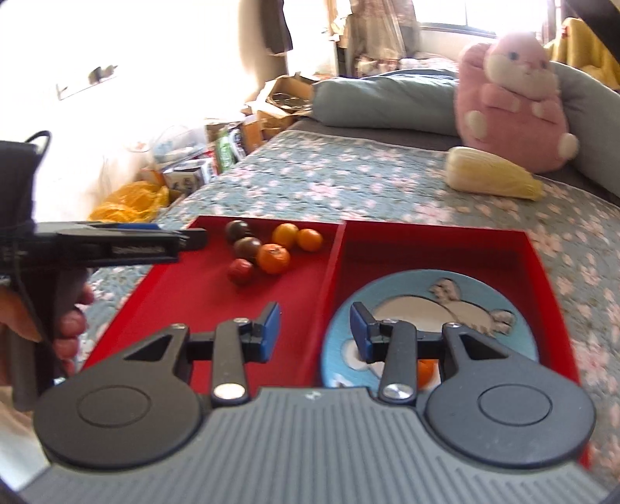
**When you look at this photo, can you tell me which of the two, pixel x=245, y=63 or the tangerine located at x=426, y=372, is positioned farther away from the camera that took it?
Options: pixel x=245, y=63 | the tangerine located at x=426, y=372**
pixel x=245, y=63

**Estimate the camera's range to the blue cartoon plate located at x=438, y=310.
Options: 5.6 in | 11.2 in | 22.6 in | 45.6 in**
11.2 in

**What is the distance between the camera and pixel x=251, y=262?
Options: 20.7 in | 14.6 in | 29.4 in**
14.6 in

**How far off is pixel x=219, y=167 from whoever took this picture?
Options: 109.9 in | 59.3 in**
59.3 in

